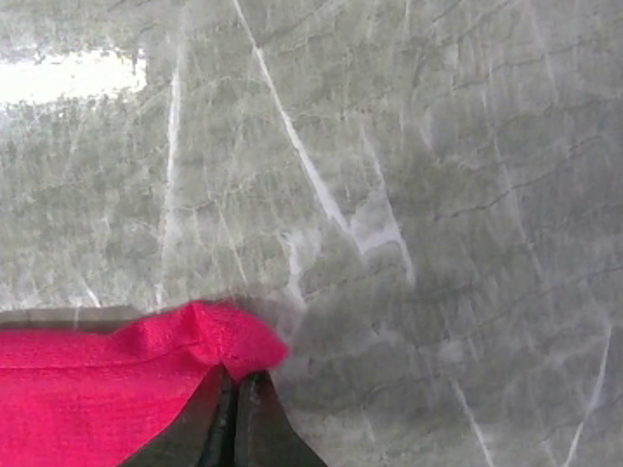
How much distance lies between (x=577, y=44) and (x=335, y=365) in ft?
0.252

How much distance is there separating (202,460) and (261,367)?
0.056 metres

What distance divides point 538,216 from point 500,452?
0.177 ft

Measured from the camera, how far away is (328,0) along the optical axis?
12.6 cm

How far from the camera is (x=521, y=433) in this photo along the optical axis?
0.149 m

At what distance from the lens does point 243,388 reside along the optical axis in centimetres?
12.7

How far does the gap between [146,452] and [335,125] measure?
0.070 m

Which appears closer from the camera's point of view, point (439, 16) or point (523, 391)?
point (439, 16)

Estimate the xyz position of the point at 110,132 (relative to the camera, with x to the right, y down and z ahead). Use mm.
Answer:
(-40, -20, 134)

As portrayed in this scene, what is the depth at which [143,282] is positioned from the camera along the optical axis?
143 mm

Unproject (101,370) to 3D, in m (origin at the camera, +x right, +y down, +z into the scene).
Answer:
(-0.047, 0.030, 0.148)

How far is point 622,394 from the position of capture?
14.6cm

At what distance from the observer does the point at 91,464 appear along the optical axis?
0.510 ft

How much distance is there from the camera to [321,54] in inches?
5.07

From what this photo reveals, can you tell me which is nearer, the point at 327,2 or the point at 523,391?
the point at 327,2

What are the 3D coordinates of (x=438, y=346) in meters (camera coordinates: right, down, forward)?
(0.027, 0.024, 0.144)

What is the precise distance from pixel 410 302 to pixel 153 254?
54 millimetres

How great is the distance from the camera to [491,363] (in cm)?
14.5

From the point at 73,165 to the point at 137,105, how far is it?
0.019m

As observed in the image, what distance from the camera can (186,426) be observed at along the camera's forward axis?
0.104 metres

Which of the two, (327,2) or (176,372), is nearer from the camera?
(327,2)
